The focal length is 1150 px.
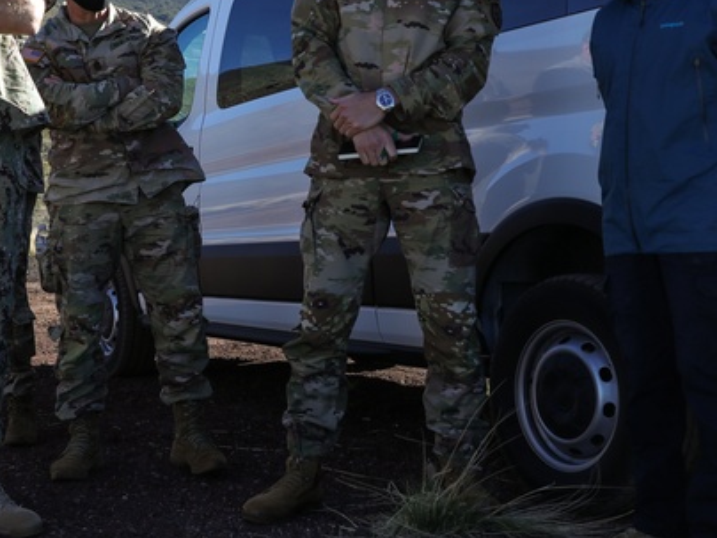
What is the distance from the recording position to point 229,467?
14.5 feet

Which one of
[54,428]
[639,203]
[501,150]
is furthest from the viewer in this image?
[54,428]

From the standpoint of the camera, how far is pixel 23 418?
192 inches

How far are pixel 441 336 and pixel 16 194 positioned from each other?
1375 mm

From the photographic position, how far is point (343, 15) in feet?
12.3

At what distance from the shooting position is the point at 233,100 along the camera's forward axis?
5.54 m

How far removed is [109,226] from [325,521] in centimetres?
143

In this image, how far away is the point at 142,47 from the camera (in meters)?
4.40

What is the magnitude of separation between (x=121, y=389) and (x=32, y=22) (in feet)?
9.97

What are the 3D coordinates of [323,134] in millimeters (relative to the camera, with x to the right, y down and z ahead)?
(-114, -437, 3703)

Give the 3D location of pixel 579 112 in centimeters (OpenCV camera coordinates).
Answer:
(68, -49, 363)

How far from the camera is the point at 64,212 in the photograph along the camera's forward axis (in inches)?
172

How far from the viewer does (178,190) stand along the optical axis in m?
4.40

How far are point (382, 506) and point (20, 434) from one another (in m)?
1.83

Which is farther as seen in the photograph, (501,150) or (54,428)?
(54,428)

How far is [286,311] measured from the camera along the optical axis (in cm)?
521

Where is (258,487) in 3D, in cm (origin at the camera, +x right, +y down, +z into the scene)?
(-36, 77, 413)

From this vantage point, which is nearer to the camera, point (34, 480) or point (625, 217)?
point (625, 217)

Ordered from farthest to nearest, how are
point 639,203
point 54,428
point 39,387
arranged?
point 39,387 > point 54,428 > point 639,203

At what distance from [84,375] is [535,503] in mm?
1670

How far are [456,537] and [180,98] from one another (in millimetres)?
1980

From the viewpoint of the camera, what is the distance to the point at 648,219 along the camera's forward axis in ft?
10.2
